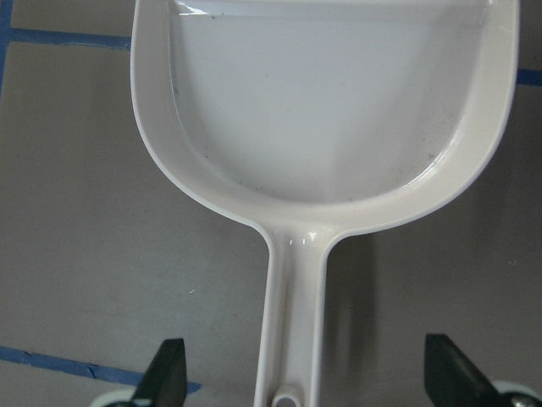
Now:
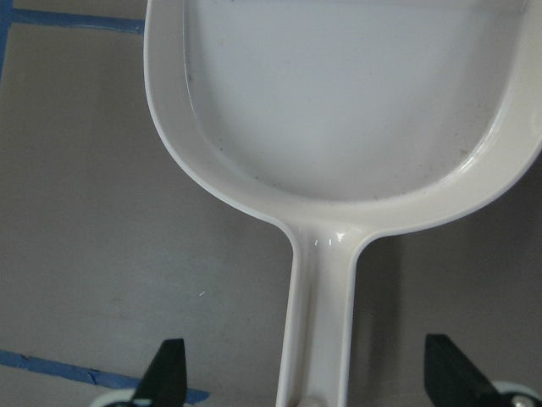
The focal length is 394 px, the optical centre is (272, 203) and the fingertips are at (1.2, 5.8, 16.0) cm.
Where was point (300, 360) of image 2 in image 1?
[280, 351]
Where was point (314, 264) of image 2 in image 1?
[290, 261]
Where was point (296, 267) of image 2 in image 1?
[272, 265]
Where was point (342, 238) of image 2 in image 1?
[314, 237]
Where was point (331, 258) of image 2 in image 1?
[305, 256]
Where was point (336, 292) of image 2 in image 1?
[309, 287]
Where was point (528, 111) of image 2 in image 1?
[489, 116]
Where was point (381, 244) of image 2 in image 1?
[356, 244]
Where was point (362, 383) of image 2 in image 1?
[343, 373]
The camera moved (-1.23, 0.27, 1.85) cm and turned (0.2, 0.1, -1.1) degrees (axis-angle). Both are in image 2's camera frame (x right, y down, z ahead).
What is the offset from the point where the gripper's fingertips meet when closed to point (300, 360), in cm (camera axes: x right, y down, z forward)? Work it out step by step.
In image 1: (280, 351)
Lens distortion: small
Without the rotation = (280, 351) rotated by (-0.2, -0.1, 1.1) degrees = (276, 353)
Disparity in x = 276 - 300 = -24 px
Pixels from centre = 276 - 272 = 4 px
Depth = (focal length * move right - pixels from centre * move ahead) / disparity = (394 * (-1.23) - 4 * 1.85) / (-24) = (-484.62 - 7.4) / (-24) = -492.02 / (-24) = 20.5 cm
Right of the camera = (x - centre x) * depth / focal length = (300 - 272) * 20.5 / 394 = 1.5 cm
Down from the camera = (y - centre y) * depth / focal length = (360 - 203) * 20.5 / 394 = 8.2 cm
Offset = (right, down, depth) - fingertips = (1.5, 8.2, 20.5) - (1.2, 5.8, 16.0) = (0.3, 2.4, 4.5) cm
Is that point where the fingertips would close? no
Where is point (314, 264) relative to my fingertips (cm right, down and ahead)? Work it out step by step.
In image 1: (290, 261)
Lens distortion: small
Without the rotation = (290, 261) rotated by (-0.2, -0.1, 1.1) degrees = (288, 263)
Disparity in x = 288 - 314 = -26 px
Pixels from centre = 288 - 272 = 16 px
Depth = (focal length * move right - pixels from centre * move ahead) / disparity = (394 * (-1.23) - 16 * 1.85) / (-26) = (-484.62 - 29.6) / (-26) = -514.22 / (-26) = 19.8 cm
Right of the camera = (x - centre x) * depth / focal length = (314 - 272) * 19.8 / 394 = 2.1 cm
Down from the camera = (y - centre y) * depth / focal length = (264 - 203) * 19.8 / 394 = 3.1 cm
Offset = (right, down, depth) - fingertips = (2.1, 3.1, 19.8) - (1.2, 5.8, 16.0) = (0.9, -2.7, 3.8) cm
Is that point where the fingertips would close? no
